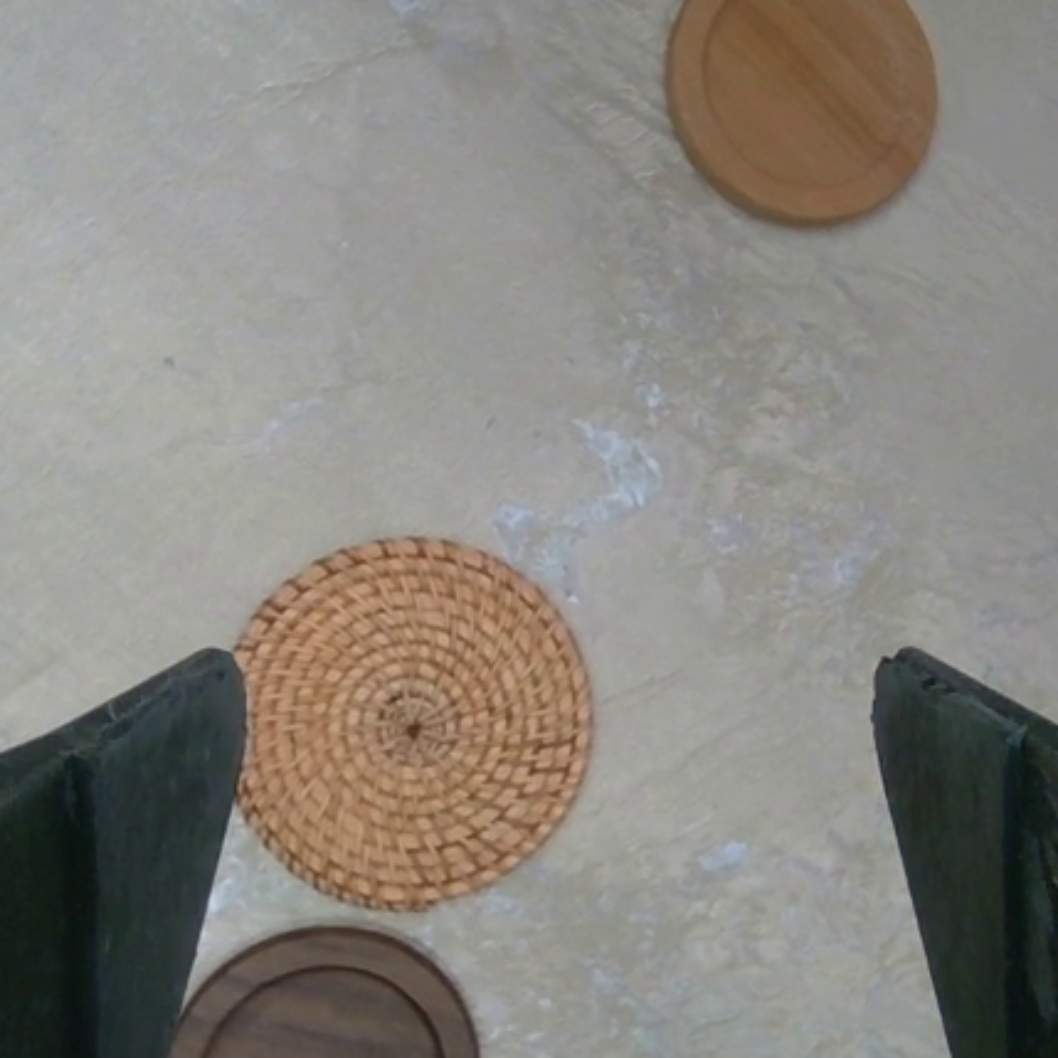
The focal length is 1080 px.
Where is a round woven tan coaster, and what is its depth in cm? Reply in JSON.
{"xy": [408, 652], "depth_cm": 31.1}
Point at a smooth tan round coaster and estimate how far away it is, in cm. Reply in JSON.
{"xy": [800, 60], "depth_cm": 33.7}
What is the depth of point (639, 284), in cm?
33.1
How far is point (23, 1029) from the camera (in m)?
0.089
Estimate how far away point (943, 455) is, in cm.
35.0
